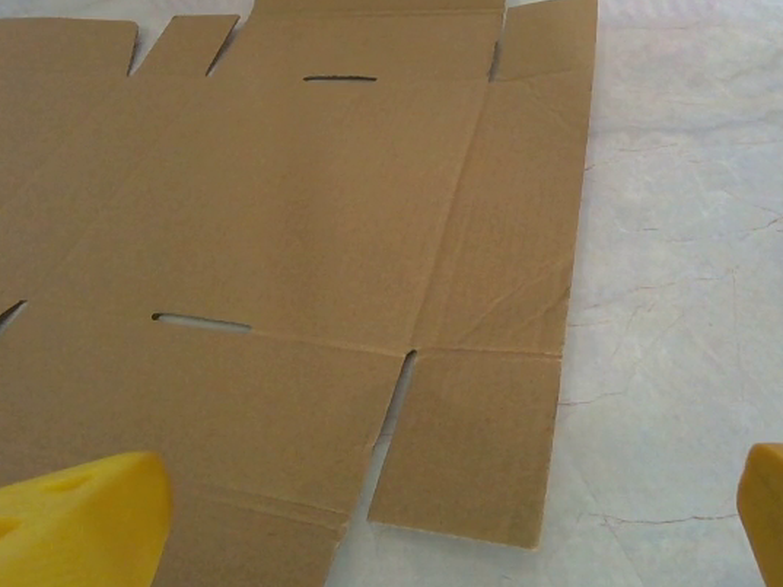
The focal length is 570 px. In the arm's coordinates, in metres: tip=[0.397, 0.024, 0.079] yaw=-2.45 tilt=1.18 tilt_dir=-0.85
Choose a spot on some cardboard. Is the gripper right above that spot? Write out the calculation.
Cardboard: pixel (344, 197)
Going straight down, the gripper lands at: (474, 579)
Gap right in the picture ≈ -0.047 m
Gap up in the picture ≈ 0.142 m
Picture right, in the arm's axes = (cos(yaw), sin(yaw)) = (cos(-2.45), sin(-2.45)) = (-0.770, -0.638)
Picture up, in the arm's axes = (-sin(yaw), cos(yaw)) = (0.638, -0.770)
Move = gap right × picture right + gap up × picture up = -0.047 × (-0.770, -0.638) + 0.142 × (0.638, -0.770) = (0.127, -0.079) m
Target = tip + move = (0.397, 0.024) + (0.127, -0.079) = (0.524, -0.055) m
Distance to move = √(0.127² + (-0.079)²) = 0.150 m
Lined up (within 0.02 m)? 0.150 ≥ 0.02, so no
